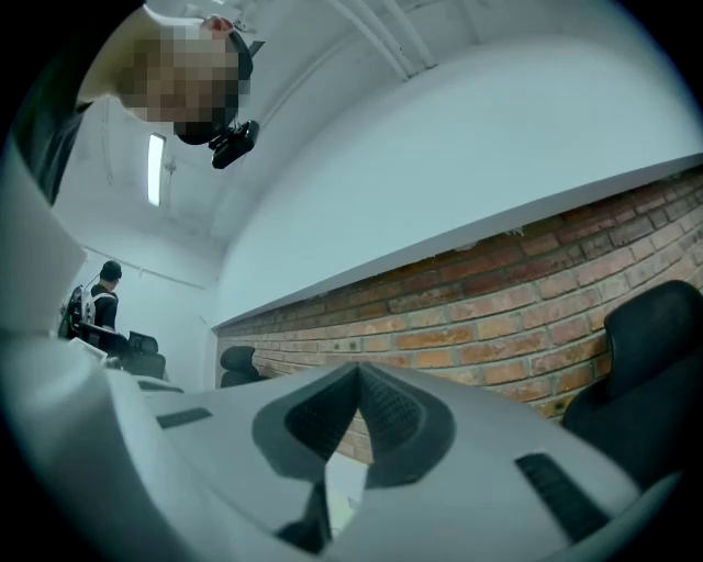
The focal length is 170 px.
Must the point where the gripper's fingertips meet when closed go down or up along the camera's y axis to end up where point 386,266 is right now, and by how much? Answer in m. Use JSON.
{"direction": "up", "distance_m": 0.092}

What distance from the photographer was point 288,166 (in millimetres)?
1631

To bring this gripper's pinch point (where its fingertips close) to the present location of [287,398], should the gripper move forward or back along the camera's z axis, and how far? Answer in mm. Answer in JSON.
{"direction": "back", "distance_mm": 48}

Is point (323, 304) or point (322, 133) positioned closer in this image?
point (323, 304)

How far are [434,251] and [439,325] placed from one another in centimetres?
21.0

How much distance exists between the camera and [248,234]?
178.7cm

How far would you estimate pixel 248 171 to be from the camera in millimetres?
1725

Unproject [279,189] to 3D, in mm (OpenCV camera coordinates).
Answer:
(-771, -901, 1461)

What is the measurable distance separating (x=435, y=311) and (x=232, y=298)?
1.879m

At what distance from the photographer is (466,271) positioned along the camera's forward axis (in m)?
0.428

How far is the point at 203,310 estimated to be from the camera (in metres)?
2.383

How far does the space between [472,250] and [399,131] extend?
608 millimetres

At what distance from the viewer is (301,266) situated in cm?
71.7

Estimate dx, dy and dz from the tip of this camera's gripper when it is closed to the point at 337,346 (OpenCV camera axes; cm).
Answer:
(-6.8, 22.3, 53.8)

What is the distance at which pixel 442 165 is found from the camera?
0.403m

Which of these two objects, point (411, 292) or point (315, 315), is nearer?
point (411, 292)

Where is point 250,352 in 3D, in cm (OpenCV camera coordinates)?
(-65.1, 45.9, 87.5)

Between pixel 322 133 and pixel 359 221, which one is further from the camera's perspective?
pixel 322 133

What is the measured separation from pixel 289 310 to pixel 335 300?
0.398m

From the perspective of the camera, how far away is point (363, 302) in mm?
630

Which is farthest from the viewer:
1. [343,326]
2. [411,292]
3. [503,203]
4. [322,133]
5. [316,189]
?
[322,133]

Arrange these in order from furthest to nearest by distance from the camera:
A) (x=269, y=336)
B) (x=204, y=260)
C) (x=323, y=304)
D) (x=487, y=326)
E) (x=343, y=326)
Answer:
(x=204, y=260)
(x=269, y=336)
(x=323, y=304)
(x=343, y=326)
(x=487, y=326)

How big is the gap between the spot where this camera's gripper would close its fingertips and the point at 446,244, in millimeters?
410

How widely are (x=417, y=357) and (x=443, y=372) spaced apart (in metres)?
0.084

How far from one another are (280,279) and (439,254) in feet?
2.442

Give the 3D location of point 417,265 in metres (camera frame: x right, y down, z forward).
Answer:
(0.205, -0.046, 0.530)

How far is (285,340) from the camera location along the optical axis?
899 millimetres
